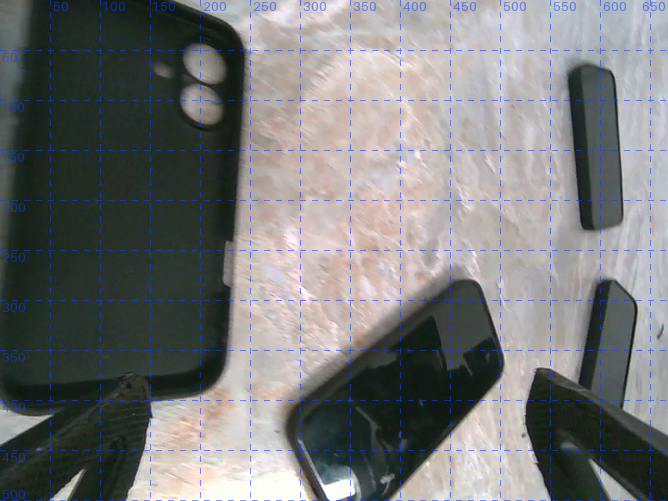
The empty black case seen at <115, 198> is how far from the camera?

The scene depth at the empty black case seen at <115, 198> is 14.5cm.

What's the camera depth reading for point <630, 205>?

From where the picture was taken, point <630, 205> is about 44.1cm away.

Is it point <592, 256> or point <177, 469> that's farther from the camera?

Looking at point <592, 256> and point <177, 469>, the one further back is point <592, 256>.

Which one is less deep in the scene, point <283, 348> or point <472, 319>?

The nearer to the camera, of point <283, 348> and point <472, 319>, is point <283, 348>.

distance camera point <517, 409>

As far as I can tell, point <517, 409> is 30.0cm from the camera.

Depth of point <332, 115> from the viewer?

The image puts point <332, 115> at a depth of 20.9cm.

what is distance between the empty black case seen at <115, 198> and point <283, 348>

The 3D distance between the empty black case seen at <115, 198> and point <283, 348> comes to 9.4cm.

